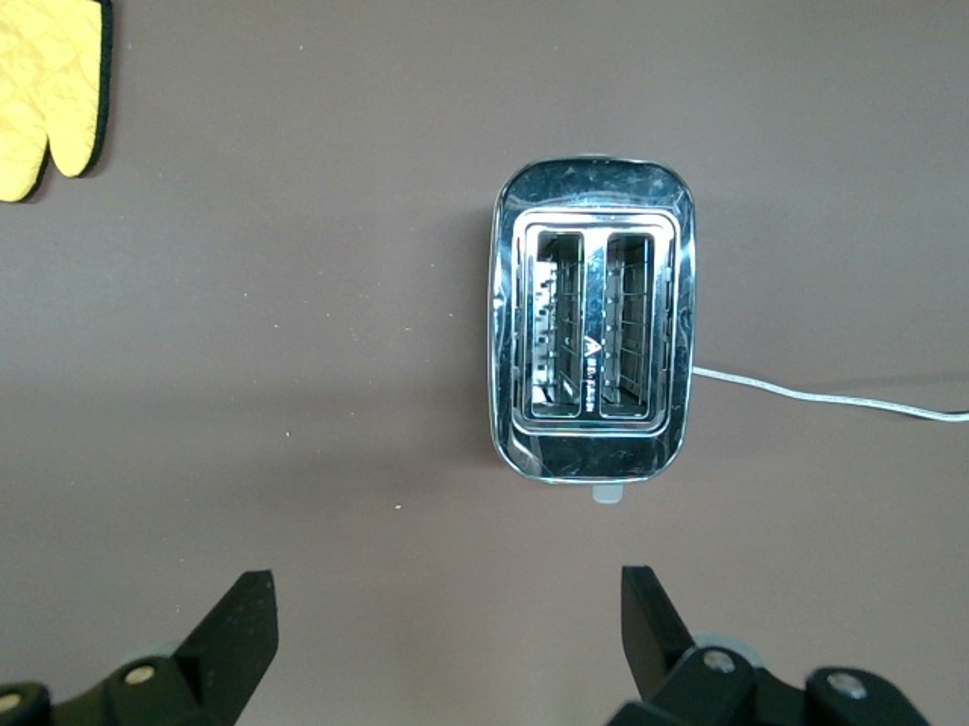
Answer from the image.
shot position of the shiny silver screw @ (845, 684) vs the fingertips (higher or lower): Lower.
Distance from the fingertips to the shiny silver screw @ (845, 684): 9.8 centimeters.
